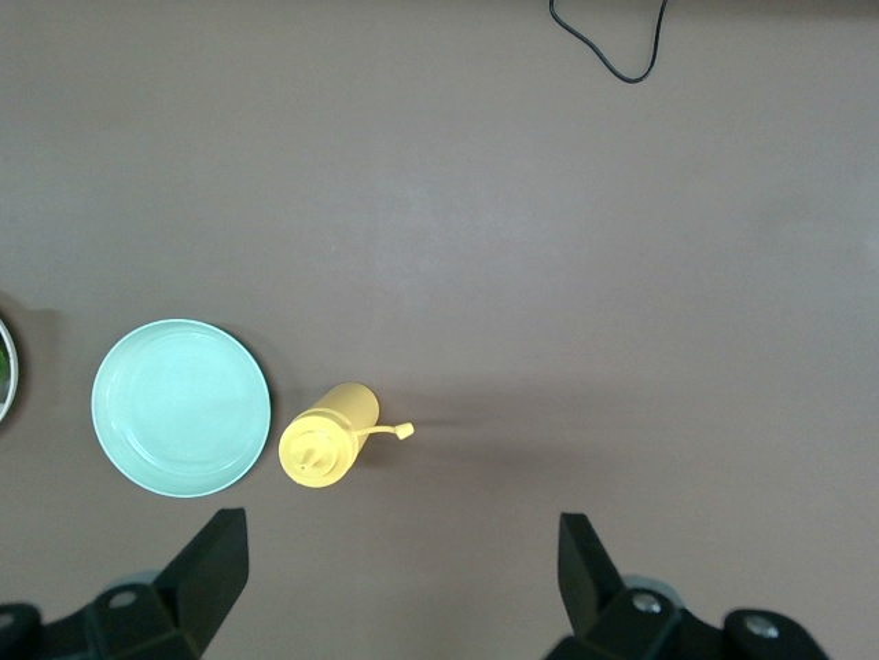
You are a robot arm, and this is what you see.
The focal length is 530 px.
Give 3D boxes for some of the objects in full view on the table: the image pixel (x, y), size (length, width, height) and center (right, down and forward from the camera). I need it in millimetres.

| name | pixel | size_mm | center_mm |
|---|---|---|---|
| yellow squeeze bottle | [322, 444] | [90, 66, 172] | [-83, 99, 514] |
| light turquoise plate | [180, 407] | [192, 191, 21] | [-286, 86, 595] |

